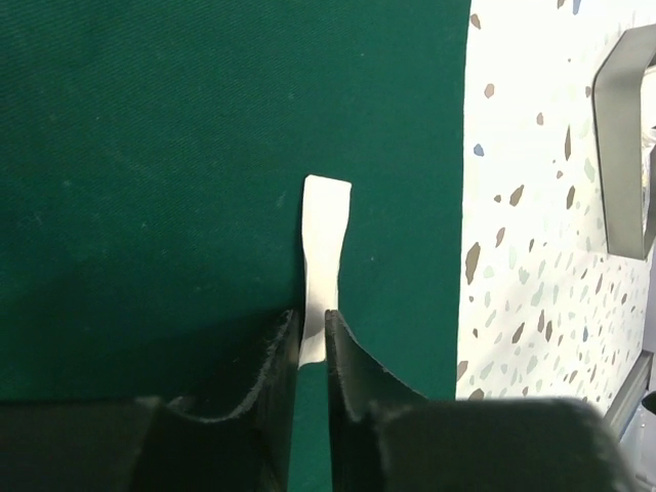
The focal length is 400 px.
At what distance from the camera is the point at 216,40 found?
11.1 centimetres

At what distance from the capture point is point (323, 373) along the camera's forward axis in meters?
0.165

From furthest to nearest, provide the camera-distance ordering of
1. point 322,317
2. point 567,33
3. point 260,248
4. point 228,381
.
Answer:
point 567,33 > point 322,317 > point 260,248 > point 228,381

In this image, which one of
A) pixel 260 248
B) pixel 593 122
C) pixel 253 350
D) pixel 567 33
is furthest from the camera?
pixel 593 122

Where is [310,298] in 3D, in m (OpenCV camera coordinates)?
(-0.009, 0.019, 0.152)

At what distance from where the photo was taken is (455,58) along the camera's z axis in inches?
7.20

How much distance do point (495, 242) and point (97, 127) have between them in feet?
0.715

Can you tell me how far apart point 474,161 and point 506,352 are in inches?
5.91

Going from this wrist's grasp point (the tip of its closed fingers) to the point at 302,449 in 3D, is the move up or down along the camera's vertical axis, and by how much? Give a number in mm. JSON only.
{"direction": "down", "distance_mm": 59}

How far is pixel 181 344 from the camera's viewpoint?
0.123m

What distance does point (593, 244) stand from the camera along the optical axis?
36.8 centimetres

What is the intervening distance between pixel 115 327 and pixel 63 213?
0.033 m

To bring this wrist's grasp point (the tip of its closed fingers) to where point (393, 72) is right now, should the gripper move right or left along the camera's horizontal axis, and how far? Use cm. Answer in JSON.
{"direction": "right", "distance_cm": 3.1}

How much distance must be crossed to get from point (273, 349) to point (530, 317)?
261mm

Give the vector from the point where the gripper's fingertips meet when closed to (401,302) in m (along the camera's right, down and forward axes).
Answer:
(0.040, 0.001, 0.042)

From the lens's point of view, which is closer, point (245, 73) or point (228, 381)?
point (228, 381)

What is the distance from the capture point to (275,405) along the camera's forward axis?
3.23 inches

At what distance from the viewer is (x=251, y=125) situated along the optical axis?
0.124 meters

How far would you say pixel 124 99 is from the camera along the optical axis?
99 millimetres

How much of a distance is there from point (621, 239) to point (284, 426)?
407 millimetres

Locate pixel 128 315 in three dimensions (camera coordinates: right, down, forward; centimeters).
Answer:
(-5.8, 1.8, 11.1)

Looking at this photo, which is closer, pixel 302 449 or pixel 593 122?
pixel 302 449

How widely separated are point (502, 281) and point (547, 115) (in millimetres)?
113

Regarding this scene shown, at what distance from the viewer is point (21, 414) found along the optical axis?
1.29 inches

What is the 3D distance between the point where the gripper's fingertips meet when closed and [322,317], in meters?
0.011

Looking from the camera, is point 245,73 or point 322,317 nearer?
point 245,73

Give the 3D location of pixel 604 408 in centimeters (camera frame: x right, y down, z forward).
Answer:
(35.2, 20.8, 51.6)
